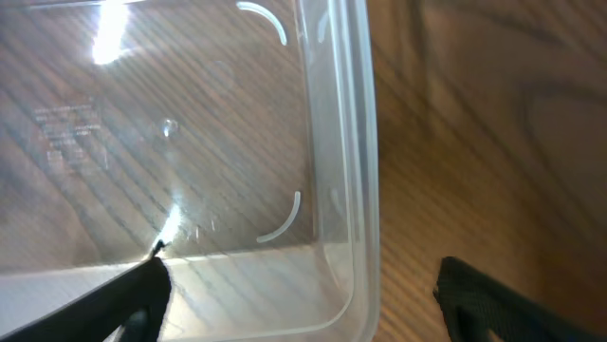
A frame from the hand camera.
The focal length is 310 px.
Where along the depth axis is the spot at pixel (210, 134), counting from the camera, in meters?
0.19 meters

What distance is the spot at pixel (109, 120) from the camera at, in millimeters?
188 millimeters

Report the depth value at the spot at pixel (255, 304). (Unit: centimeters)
19 centimeters

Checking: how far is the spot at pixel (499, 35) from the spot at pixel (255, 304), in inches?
9 inches

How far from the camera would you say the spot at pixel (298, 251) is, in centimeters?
19 centimeters

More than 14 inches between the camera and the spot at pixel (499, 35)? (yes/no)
no

